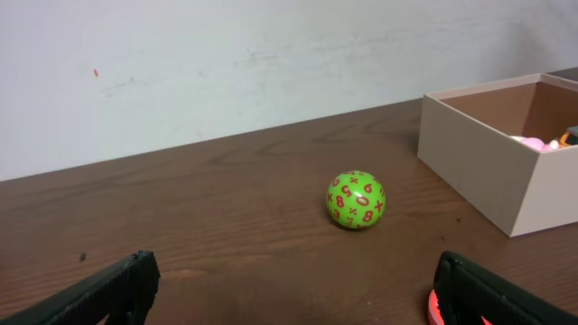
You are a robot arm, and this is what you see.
[request] Point (x=68, y=299) is less than 90 mm from camera, true? True or false?
[reply] true
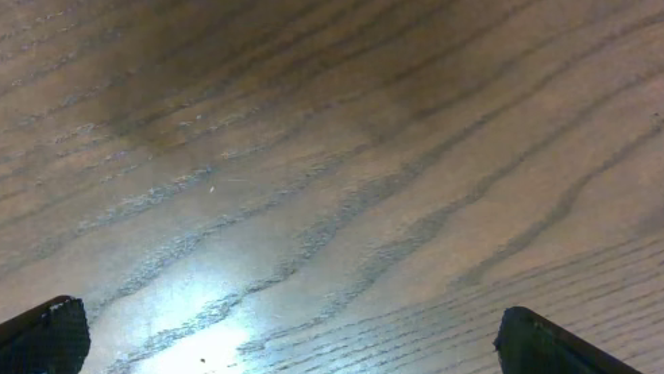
[request] Point (x=536, y=196) is less than 300 mm from camera, true? True or false?
[reply] true
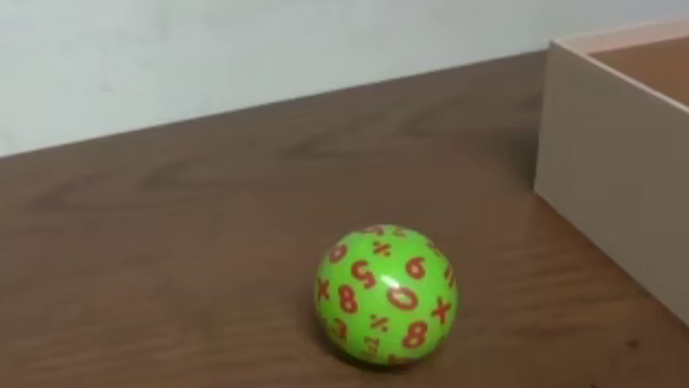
[request] Point (x=158, y=112) is less than 1000 mm from camera, true? True or false?
[reply] true
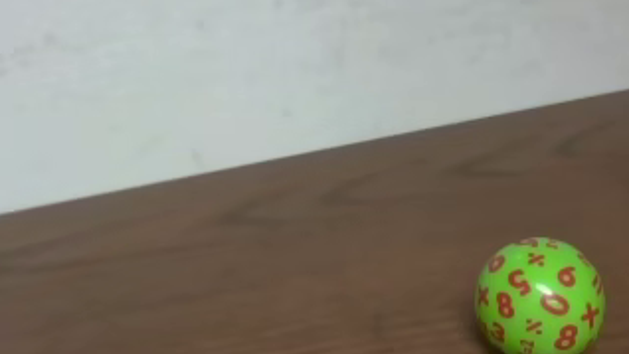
[request] Point (x=548, y=293) is less than 200 mm from camera, true? True or false?
[reply] false
